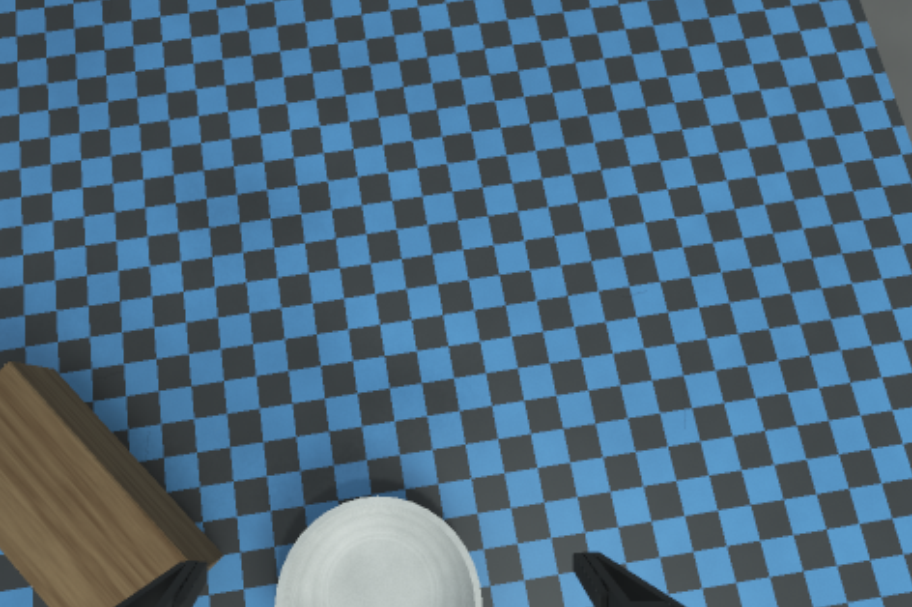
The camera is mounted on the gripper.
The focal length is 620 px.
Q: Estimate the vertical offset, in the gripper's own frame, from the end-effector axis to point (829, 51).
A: up by 177 mm
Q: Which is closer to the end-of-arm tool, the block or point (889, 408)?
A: the block
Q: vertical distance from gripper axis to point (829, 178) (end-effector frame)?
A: up by 105 mm
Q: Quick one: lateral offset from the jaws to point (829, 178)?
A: right by 231 mm
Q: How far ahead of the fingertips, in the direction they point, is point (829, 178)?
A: roughly 193 mm
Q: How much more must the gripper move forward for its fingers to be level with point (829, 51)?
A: roughly 214 mm
